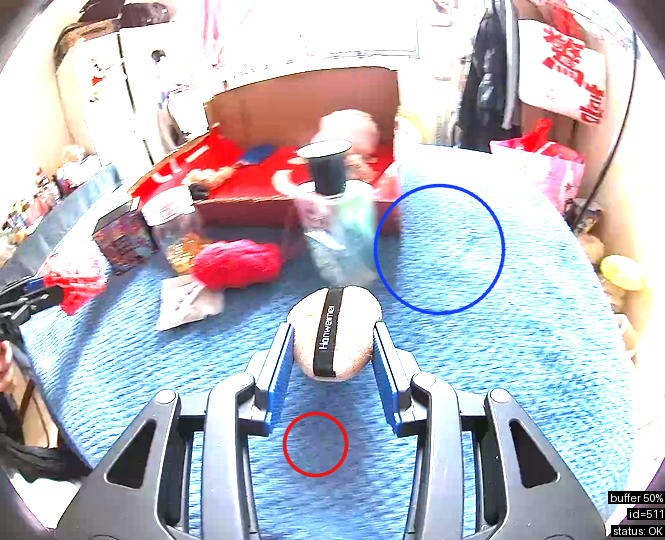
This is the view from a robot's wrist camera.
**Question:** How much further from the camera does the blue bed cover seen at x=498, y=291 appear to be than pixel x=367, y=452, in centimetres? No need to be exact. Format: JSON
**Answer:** {"value_cm": 6}

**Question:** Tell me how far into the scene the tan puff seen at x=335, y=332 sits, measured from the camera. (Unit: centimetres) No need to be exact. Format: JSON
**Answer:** {"value_cm": 12}

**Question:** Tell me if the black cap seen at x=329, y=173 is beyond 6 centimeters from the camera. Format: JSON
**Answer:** {"value": true}

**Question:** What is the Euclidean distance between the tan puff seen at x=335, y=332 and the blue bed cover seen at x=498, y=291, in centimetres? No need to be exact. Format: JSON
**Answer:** {"value_cm": 14}

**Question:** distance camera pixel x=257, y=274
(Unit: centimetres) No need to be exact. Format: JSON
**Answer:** {"value_cm": 19}

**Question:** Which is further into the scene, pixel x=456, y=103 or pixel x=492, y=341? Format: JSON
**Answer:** {"value": "pixel x=456, y=103"}

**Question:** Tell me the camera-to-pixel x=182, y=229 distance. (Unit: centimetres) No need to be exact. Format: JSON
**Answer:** {"value_cm": 19}

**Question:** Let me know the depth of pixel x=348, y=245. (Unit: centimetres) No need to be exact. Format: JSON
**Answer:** {"value_cm": 16}

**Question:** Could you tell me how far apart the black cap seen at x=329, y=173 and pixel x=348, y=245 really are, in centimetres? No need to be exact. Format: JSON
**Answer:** {"value_cm": 5}

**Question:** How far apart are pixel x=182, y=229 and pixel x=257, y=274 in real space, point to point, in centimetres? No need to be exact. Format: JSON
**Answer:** {"value_cm": 8}

